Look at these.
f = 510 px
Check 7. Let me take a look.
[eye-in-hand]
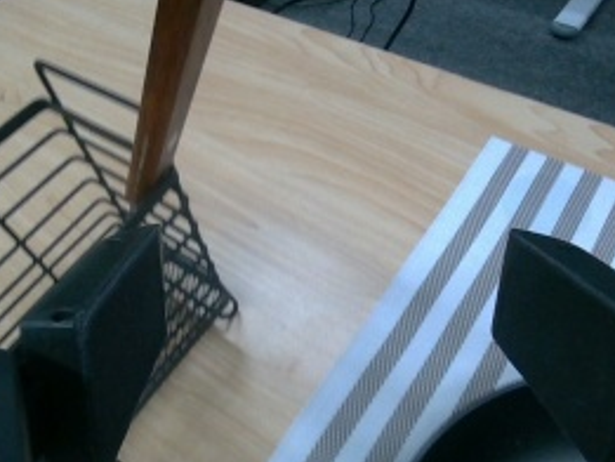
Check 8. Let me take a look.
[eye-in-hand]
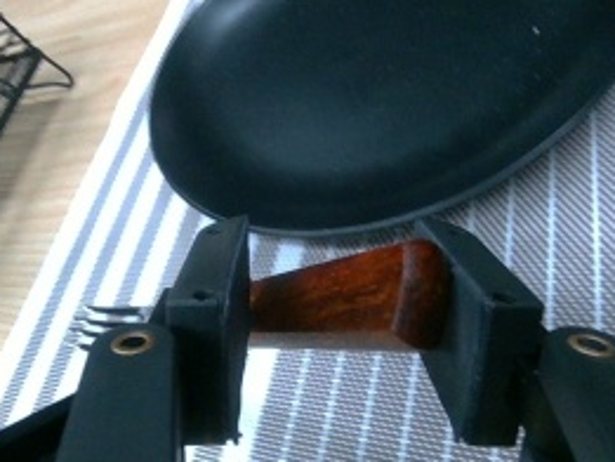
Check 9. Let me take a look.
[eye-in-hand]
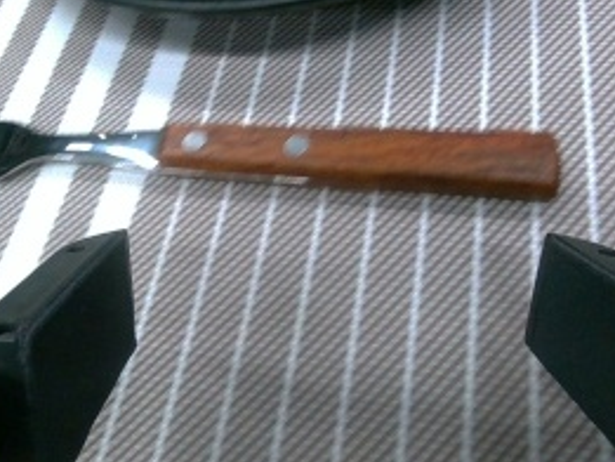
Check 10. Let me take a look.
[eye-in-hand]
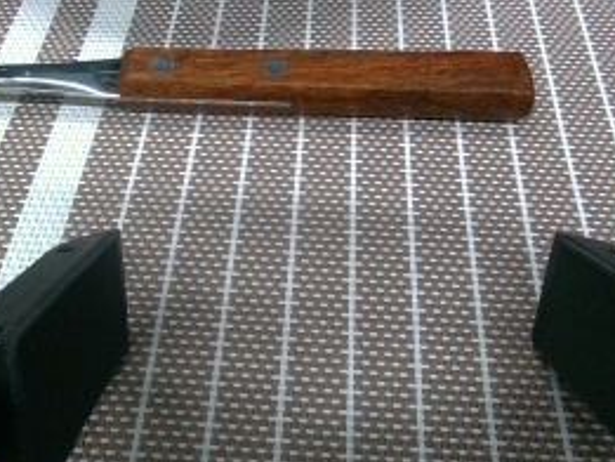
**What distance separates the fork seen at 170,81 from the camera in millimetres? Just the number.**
119

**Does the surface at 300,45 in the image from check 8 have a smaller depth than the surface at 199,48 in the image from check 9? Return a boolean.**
False

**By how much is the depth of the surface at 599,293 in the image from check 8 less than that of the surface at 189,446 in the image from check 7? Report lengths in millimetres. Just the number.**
89

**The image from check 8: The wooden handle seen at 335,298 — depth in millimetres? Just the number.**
93

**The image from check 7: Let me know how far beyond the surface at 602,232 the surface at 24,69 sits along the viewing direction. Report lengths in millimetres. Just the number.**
136

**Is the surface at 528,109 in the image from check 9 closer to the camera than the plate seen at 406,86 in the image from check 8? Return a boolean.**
True

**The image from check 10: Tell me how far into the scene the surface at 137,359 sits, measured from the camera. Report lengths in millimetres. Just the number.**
98

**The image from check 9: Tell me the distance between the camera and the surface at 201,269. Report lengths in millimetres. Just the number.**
128

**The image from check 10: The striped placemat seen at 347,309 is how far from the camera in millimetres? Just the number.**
104

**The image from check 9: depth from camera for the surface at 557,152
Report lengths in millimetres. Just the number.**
120

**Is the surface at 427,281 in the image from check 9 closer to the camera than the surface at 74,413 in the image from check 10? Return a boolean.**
False

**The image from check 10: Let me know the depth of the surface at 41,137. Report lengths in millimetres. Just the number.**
122

